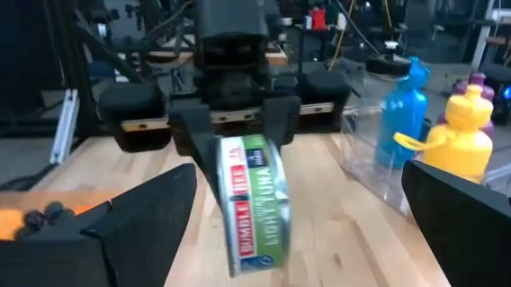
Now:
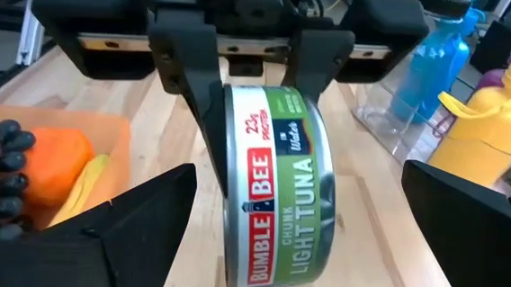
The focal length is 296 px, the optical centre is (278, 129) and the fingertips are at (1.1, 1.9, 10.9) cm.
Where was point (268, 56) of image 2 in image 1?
[247, 120]
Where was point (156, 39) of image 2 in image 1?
[172, 116]
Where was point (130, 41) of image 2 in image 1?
[155, 122]
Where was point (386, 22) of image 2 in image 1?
[317, 88]
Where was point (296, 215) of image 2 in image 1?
[263, 201]
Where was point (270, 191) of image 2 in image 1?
[245, 188]
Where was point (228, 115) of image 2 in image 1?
[219, 155]
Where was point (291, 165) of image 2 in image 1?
[257, 173]
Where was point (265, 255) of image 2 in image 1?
[247, 229]
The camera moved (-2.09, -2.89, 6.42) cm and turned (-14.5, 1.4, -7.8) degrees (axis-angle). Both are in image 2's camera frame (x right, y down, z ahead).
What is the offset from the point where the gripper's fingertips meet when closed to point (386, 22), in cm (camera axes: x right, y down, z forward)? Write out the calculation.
Match in image 1: (317, 88)
Lens distortion: small
Corrected for the turn = (317, 88) rotated by (14.5, -1.4, 7.8) degrees = (323, 13)
Shift in x = 323 - 386 = -63 px
Pixels from centre = 323 - 278 = 45 px
Depth = (focal length × move right - pixels from centre × move ahead) / shift = (296 × (-2.09) - 45 × 6.42) / (-63) = (-618.64 - 288.9) / (-63) = -907.54 / (-63) = 14.4 cm
Right of the camera = (x - centre x) × depth / focal length = (386 - 278) × 14.4 / 296 = 5.3 cm
Down from the camera = (y - centre y) × depth / focal length = (22 - 129) × 14.4 / 296 = -5.2 cm
Offset = (right, down, depth) - fingertips = (5.3, -5.2, 14.4) - (1.1, 1.9, 10.9) = (4.2, -7.1, 3.5) cm
Between the fingers? no
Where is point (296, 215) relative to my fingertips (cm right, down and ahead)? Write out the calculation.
Match in image 1: (263, 201)
Lens distortion: small
Corrected for the turn = (263, 201) rotated by (14.5, -1.4, 7.8) degrees = (252, 122)
Shift in y = 122 - 215 = -93 px
Pixels from centre = 122 - 129 = -7 px
Depth = (focal length × move down - pixels from centre × move ahead) / shift = (296 × (-2.89) - (-7) × 6.42) / (-93) = (-855.44 - (-44.94)) / (-93) = -810.5 / (-93) = 8.7 cm
Right of the camera = (x - centre x) × depth / focal length = (296 - 278) × 8.7 / 296 = 0.5 cm
Down from the camera = (y - centre y) × depth / focal length = (215 - 129) × 8.7 / 296 = 2.5 cm
Offset = (right, down, depth) - fingertips = (0.5, 2.5, 8.7) - (1.1, 1.9, 10.9) = (-0.6, 0.6, -2.2) cm
Between the fingers? yes
